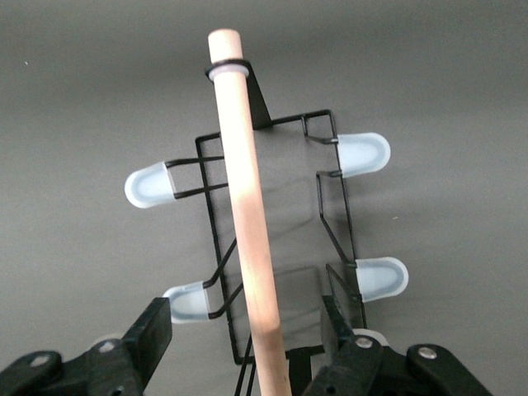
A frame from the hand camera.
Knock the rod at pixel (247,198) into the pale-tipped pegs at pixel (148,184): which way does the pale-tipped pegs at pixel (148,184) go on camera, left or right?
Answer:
left
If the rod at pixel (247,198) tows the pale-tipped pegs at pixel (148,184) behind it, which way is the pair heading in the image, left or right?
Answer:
right
